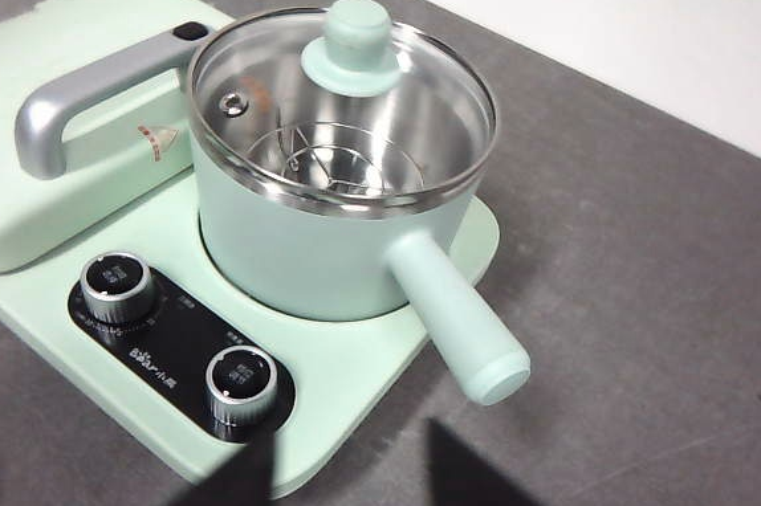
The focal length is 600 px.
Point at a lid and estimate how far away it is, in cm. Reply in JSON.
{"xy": [337, 110], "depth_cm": 30.4}
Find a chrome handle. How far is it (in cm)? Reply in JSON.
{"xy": [61, 100], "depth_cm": 29.9}
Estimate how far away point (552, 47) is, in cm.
64.9
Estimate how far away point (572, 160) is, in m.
0.55
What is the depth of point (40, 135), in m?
0.30
